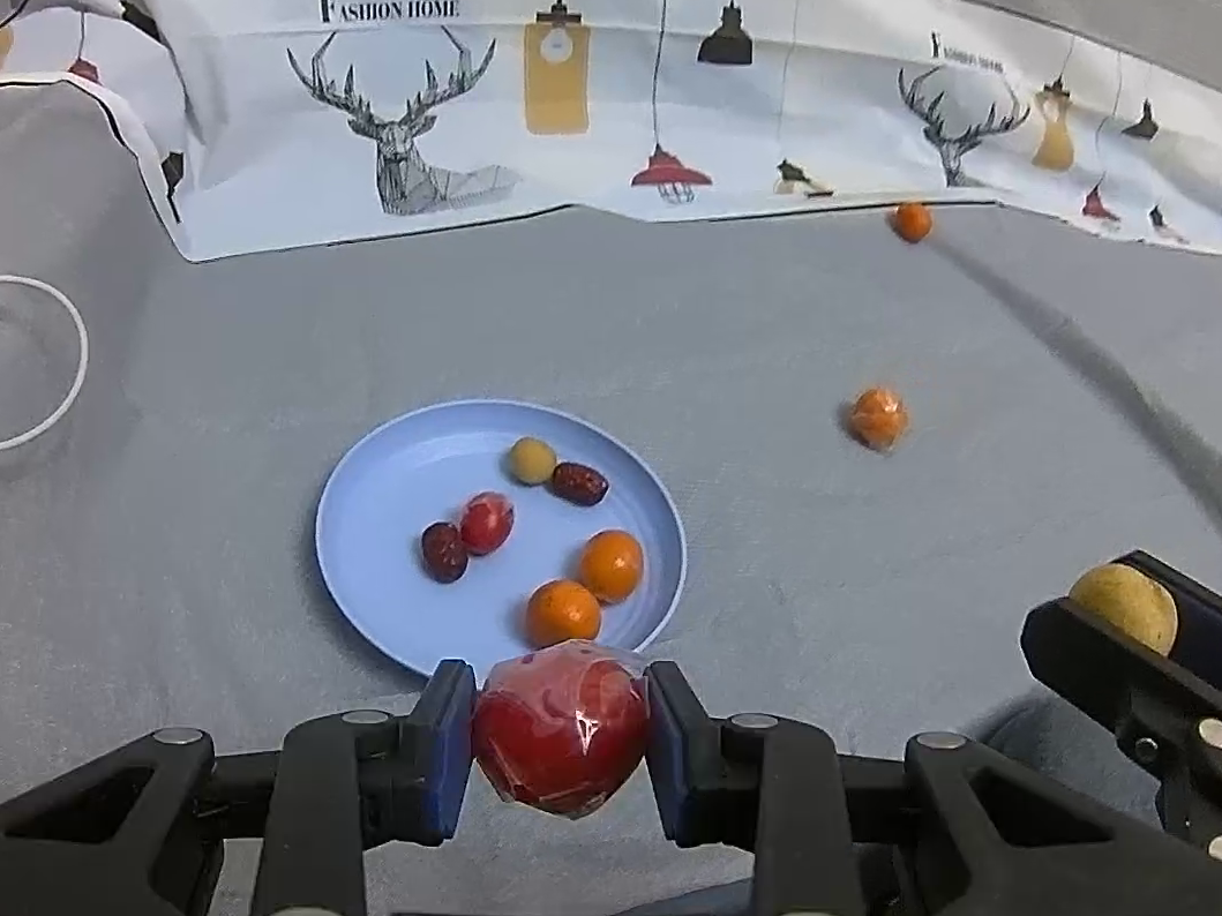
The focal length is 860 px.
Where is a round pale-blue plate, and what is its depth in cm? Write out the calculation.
Position in the image: (357, 557)
Edge pixels: (318, 564), (673, 502)
Apparent size = √((673 - 318)² + (564 - 502)²) = 360 px
Actual size ≈ 19.9 cm
Depth = focal length · actual size / apparent size = 860 · 19.9 / 360 = 47.5 cm
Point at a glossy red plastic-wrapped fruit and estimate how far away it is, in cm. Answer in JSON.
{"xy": [563, 729], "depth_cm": 12.3}
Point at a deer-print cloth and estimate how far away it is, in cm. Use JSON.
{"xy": [404, 95], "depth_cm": 71.3}
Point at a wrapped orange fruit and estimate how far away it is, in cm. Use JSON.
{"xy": [878, 417], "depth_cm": 56.1}
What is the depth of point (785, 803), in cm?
8.3
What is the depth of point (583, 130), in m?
0.769
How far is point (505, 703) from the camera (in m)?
0.128
